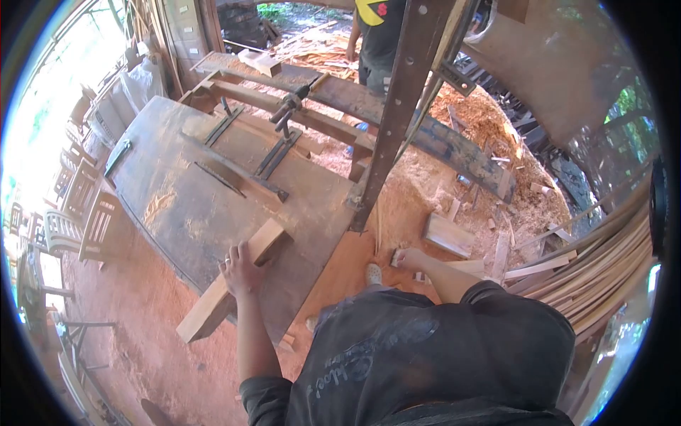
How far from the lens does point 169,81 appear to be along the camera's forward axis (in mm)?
1585

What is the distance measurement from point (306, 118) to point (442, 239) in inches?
47.51

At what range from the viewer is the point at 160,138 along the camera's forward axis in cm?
82.1

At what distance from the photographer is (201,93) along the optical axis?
1.050 metres

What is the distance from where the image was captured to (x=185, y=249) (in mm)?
658

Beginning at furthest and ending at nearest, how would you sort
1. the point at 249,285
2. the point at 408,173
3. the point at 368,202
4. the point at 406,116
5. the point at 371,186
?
the point at 408,173 > the point at 368,202 > the point at 371,186 > the point at 249,285 > the point at 406,116

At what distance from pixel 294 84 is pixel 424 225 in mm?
1294

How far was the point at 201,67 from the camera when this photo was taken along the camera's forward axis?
1252mm

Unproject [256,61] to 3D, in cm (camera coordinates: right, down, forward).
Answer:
(-50.0, -88.2, 104.0)

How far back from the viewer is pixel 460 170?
3.028ft

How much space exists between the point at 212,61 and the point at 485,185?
208.1 centimetres

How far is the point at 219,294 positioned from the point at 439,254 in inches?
62.09

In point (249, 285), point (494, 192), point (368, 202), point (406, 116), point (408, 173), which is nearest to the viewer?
point (406, 116)

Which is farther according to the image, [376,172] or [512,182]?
[512,182]

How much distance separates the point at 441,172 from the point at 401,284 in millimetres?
944

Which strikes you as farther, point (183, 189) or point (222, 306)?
point (183, 189)

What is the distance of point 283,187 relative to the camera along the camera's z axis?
747 millimetres

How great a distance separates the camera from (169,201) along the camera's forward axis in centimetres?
71.3

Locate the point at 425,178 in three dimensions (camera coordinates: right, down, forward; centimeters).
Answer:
(68.0, -21.6, 160.7)

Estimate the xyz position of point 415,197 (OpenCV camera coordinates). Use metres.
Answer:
(0.551, -0.061, 1.495)

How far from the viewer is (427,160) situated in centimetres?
164.2

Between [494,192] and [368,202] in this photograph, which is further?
[494,192]

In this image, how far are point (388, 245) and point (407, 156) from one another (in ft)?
2.345
